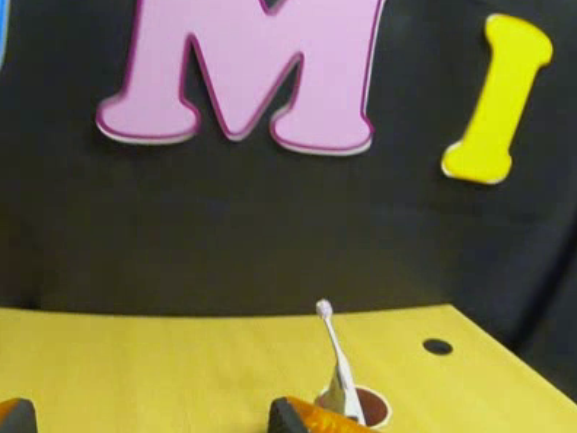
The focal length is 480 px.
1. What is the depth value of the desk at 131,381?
0.529 m
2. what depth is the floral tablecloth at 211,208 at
I don't see a floral tablecloth.
